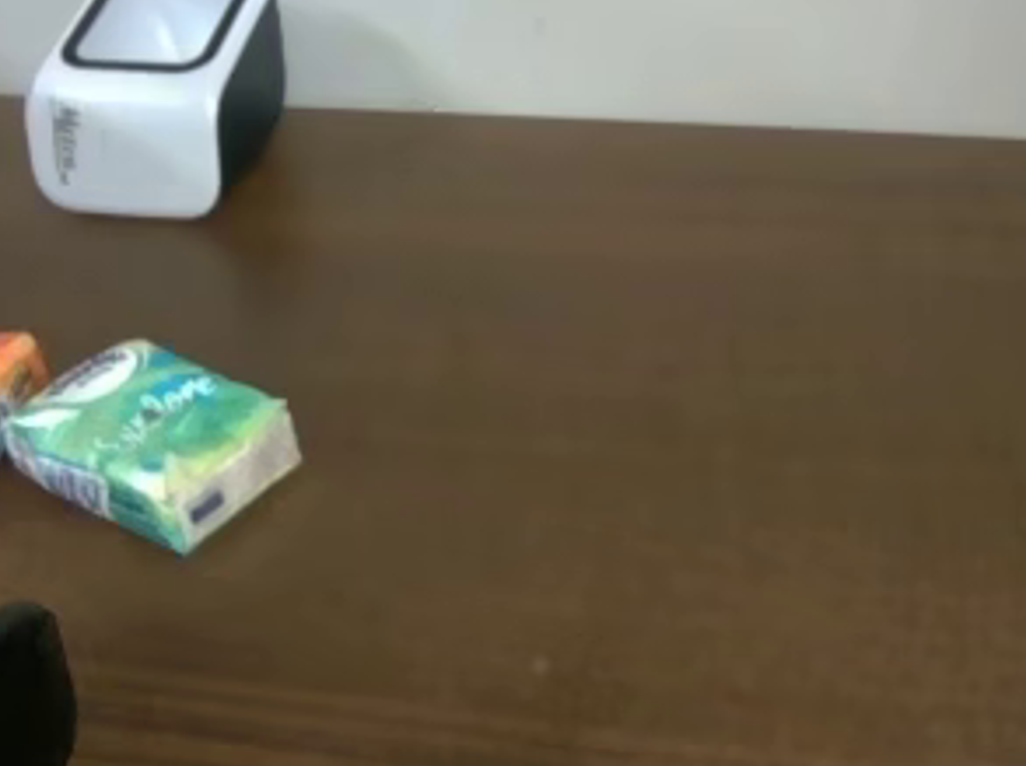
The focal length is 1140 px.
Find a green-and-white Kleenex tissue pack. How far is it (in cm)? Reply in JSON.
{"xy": [152, 442], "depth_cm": 34.3}
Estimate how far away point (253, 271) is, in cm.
48.8
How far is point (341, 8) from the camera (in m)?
0.62
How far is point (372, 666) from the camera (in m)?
0.30
